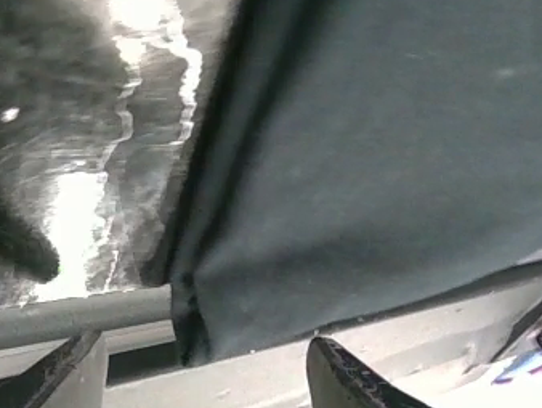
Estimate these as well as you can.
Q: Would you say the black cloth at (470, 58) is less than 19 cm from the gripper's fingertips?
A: Yes.
